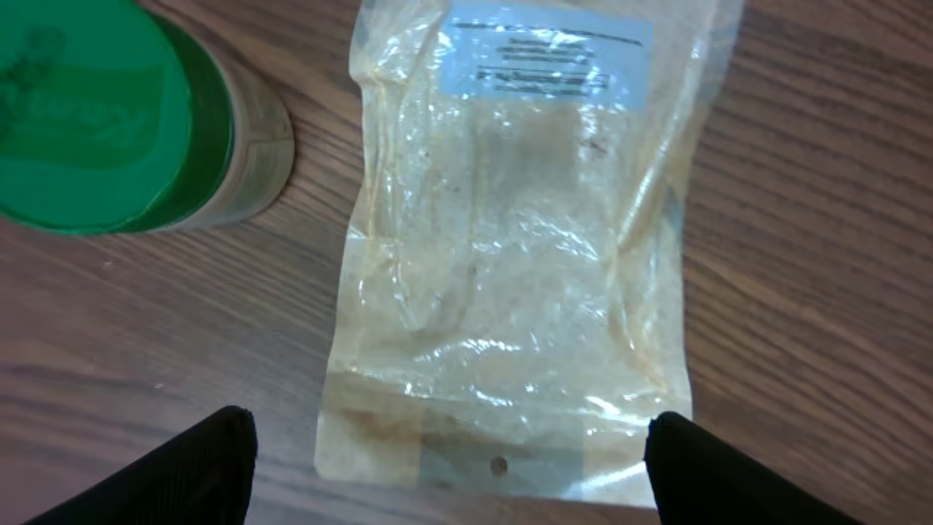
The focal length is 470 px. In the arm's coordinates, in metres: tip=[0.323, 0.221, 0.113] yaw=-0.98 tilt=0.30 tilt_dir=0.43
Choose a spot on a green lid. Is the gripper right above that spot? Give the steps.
Green lid: pixel (118, 118)
Spot straight below the gripper: (451, 314)
Offset right in the image ≈ -0.087 m
Offset up in the image ≈ 0.067 m
Image right, in the arm's axes = (cos(yaw), sin(yaw)) = (cos(-0.98), sin(-0.98)) = (0.557, -0.830)
Image up, in the arm's axes = (-sin(yaw), cos(yaw)) = (0.830, 0.557)
Move = offset right × image right + offset up × image up = -0.087 × (0.557, -0.830) + 0.067 × (0.830, 0.557) = (0.007, 0.110) m
Goal = tip + move = (0.323, 0.221) + (0.007, 0.110) = (0.330, 0.331) m
Distance to move = √(0.007² + 0.110²) = 0.110 m
Lined up (within 0.02 m)? 0.110 ≥ 0.02, so no
